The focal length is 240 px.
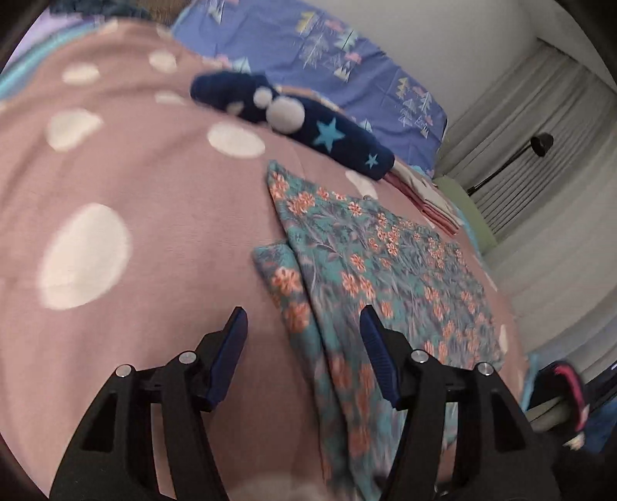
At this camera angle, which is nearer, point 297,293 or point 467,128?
point 297,293

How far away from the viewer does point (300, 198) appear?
0.700 feet

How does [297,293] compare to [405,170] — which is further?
[405,170]

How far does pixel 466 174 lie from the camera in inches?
50.43

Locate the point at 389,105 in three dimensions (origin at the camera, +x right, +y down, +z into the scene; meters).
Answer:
(0.421, -0.715, 0.963)

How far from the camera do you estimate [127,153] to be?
145mm

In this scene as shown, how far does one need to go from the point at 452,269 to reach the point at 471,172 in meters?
1.355

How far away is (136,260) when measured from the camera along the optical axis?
110mm

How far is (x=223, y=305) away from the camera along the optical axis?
12.5 cm

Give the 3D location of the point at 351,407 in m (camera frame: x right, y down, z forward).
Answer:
(0.025, 0.087, 0.107)

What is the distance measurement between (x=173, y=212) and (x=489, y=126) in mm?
1882

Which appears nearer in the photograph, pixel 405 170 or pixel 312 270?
pixel 312 270

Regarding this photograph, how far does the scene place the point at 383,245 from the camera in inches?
10.27

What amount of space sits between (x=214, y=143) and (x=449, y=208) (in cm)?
62.0

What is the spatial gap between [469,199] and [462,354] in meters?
1.278

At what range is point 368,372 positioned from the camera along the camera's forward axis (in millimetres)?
124

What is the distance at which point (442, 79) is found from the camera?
1023 millimetres
